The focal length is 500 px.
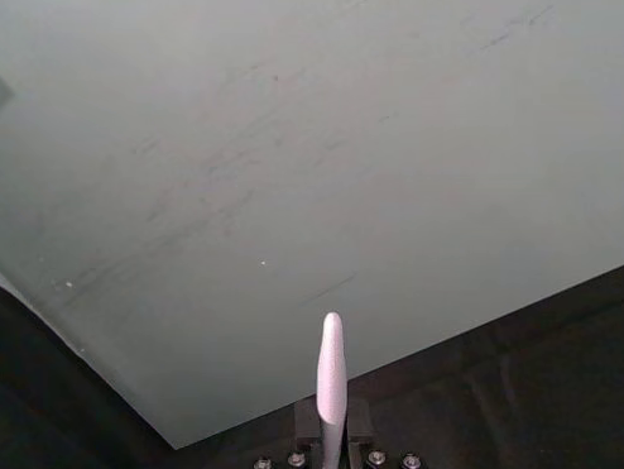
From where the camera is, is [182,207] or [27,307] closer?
[182,207]

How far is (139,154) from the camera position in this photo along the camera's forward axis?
70.5 centimetres

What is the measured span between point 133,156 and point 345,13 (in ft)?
1.162

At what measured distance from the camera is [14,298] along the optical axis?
0.830 meters

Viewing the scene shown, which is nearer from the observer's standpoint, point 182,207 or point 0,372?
point 182,207

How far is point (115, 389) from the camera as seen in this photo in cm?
92.2

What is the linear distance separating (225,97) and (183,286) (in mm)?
315

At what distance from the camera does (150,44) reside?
0.634m

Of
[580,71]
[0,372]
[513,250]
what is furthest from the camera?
[0,372]

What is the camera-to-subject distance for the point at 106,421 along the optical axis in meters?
0.875

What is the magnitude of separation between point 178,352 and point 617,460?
28.27 inches

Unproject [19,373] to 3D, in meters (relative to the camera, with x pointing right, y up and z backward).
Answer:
(-0.495, -0.235, -0.824)

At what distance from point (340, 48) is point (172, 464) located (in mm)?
507

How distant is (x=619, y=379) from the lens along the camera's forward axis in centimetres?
30.0

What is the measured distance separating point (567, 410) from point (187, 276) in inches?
23.63

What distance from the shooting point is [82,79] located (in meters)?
0.666

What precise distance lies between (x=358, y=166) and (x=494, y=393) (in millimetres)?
388

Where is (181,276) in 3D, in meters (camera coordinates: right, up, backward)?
(-0.209, -0.066, -0.790)

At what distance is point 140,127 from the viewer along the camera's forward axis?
686mm

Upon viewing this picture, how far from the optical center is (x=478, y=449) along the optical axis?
32.0 centimetres

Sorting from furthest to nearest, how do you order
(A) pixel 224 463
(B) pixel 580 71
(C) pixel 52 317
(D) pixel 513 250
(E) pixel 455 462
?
(C) pixel 52 317, (D) pixel 513 250, (B) pixel 580 71, (A) pixel 224 463, (E) pixel 455 462

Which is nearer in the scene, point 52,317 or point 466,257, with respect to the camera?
point 466,257

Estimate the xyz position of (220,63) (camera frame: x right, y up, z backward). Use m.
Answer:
(-0.118, 0.220, -0.634)
